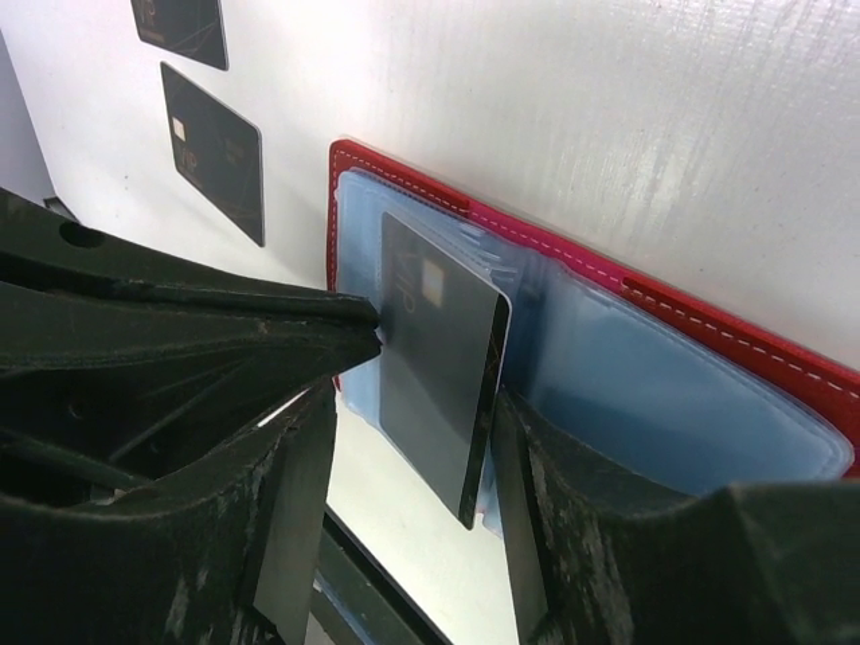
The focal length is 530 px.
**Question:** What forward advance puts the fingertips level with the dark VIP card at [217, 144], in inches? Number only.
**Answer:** 4.9

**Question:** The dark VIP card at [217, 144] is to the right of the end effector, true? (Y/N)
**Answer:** N

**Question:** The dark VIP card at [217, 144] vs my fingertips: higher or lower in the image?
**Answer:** higher

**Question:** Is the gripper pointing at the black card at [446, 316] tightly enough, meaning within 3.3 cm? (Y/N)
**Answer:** Y

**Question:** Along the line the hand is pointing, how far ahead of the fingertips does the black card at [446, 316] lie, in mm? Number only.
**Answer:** 11

